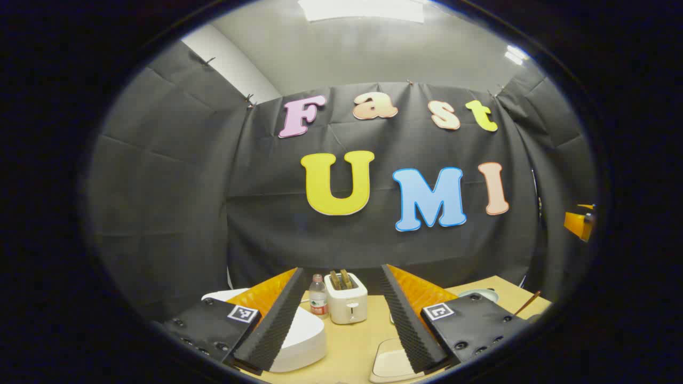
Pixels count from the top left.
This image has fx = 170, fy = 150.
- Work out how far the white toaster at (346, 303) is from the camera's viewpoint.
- about 42.7cm
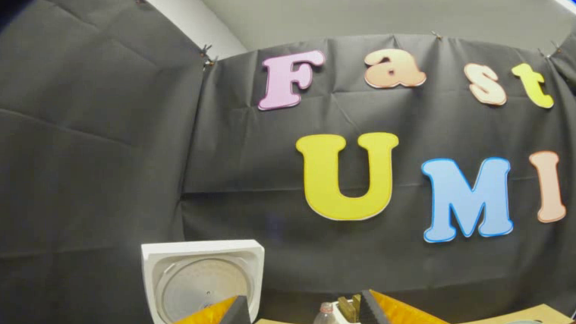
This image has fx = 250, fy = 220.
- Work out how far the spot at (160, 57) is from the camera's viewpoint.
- about 94.5cm
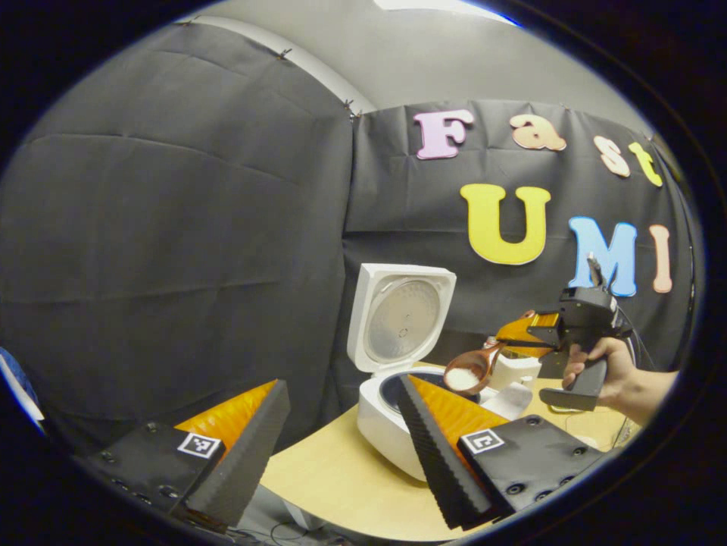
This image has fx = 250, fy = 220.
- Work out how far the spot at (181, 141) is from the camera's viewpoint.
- about 40.0cm
